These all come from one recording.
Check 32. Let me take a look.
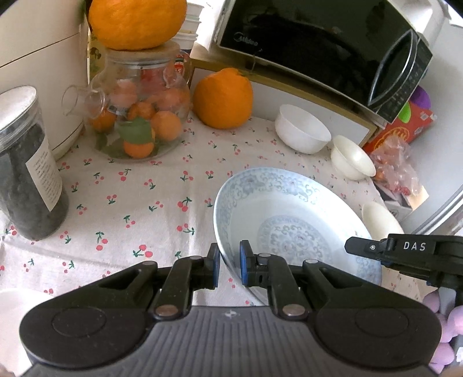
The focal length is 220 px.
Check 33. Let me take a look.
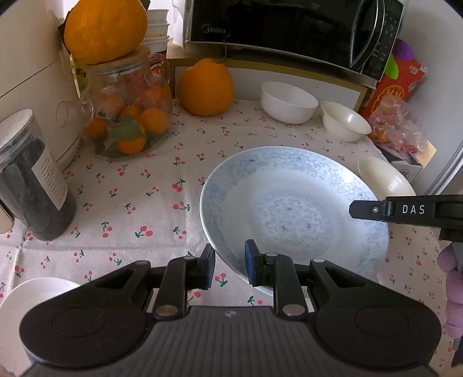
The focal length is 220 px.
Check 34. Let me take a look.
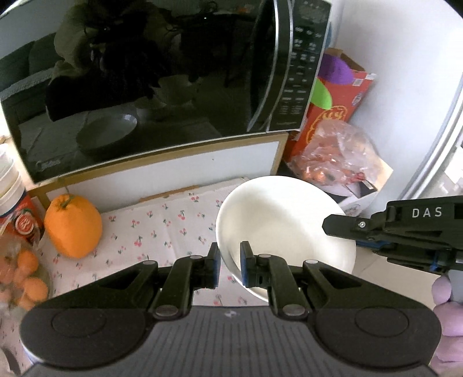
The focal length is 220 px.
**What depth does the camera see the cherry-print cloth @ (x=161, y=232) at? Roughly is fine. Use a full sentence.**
In this image, the depth of the cherry-print cloth @ (x=161, y=232) is roughly 321 mm.

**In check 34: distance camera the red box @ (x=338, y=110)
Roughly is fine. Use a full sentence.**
The red box @ (x=338, y=110) has a depth from the camera of 517 mm.

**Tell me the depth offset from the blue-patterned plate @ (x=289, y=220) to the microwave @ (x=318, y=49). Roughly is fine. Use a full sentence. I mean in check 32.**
Relative to the blue-patterned plate @ (x=289, y=220), the microwave @ (x=318, y=49) is further back by 66 mm.

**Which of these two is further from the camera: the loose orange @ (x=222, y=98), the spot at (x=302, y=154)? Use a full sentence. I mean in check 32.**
Comparing the spot at (x=302, y=154) and the loose orange @ (x=222, y=98), the more distant object is the spot at (x=302, y=154).

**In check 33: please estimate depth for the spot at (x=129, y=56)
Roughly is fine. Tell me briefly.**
The spot at (x=129, y=56) sits 178 mm from the camera.

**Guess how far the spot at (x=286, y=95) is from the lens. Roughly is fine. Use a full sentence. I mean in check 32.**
The spot at (x=286, y=95) appears at a camera distance of 385 mm.

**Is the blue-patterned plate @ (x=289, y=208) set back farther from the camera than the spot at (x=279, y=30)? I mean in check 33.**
nope

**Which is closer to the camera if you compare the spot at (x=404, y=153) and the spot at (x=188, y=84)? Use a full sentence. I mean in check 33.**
The spot at (x=404, y=153) and the spot at (x=188, y=84) differ in depth, and the closer of them is the spot at (x=188, y=84).

